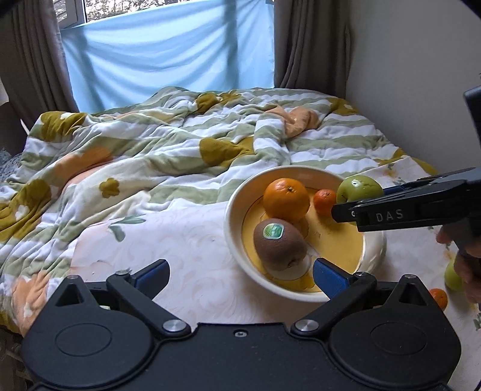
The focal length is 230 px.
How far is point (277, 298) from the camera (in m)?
0.222
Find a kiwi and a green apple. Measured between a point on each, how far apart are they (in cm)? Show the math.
Kiwi: pixel (281, 247), depth ≈ 21.6 cm
Green apple: pixel (356, 188), depth ≈ 19.4 cm
Offset in the image plane ≈ 9.2 cm
Depth offset = 21.6 − 19.4 = 2.2 cm
Distance = √(offset in the image plane² + depth offset²) = √(9.2² + 2.2²) = 9.5 cm
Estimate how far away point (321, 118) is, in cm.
84.0
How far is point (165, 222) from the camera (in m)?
0.296
